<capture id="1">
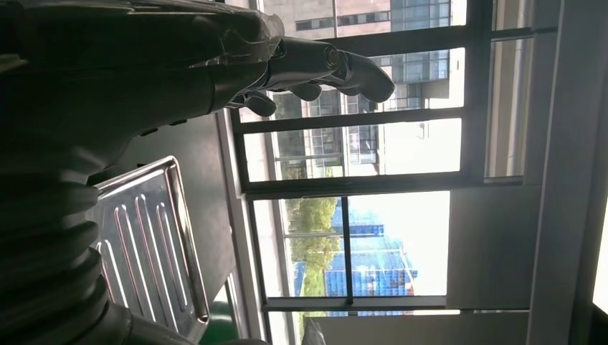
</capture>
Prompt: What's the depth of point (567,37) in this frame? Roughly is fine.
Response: 2.1 m.

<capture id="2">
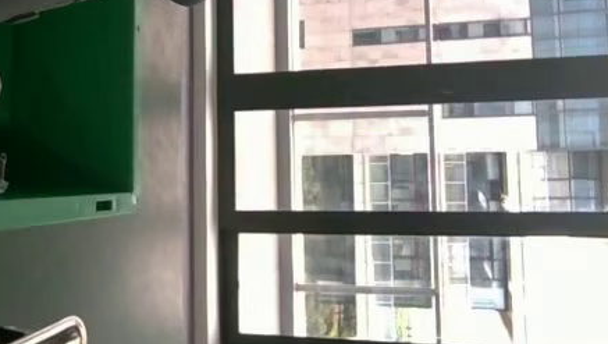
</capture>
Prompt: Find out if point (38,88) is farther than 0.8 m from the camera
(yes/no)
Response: No.

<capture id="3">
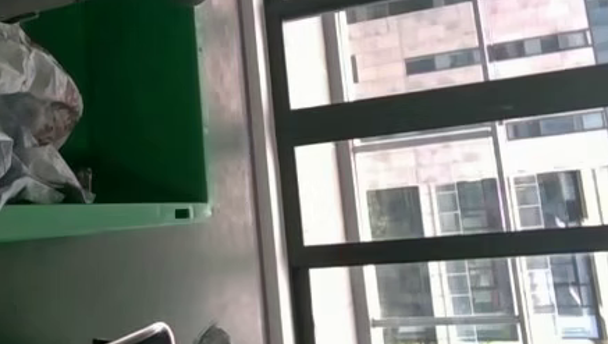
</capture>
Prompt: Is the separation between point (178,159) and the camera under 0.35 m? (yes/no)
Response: No.

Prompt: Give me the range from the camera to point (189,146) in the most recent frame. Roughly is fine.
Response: 0.5 m.

